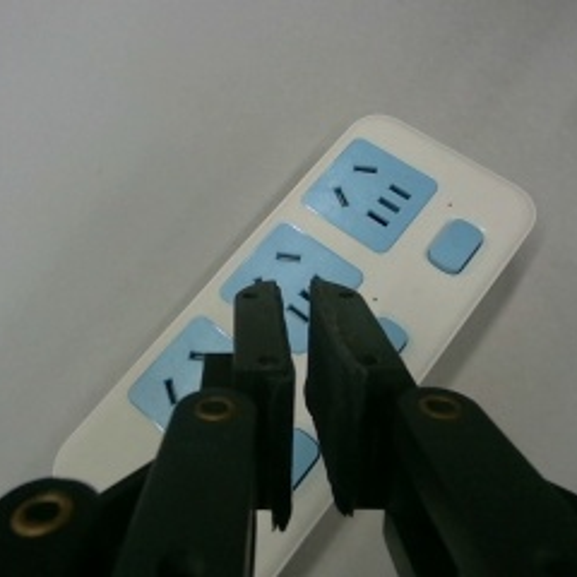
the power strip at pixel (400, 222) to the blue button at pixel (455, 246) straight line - 19 millimeters
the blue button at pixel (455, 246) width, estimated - 12 millimeters
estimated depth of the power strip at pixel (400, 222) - 171 millimeters
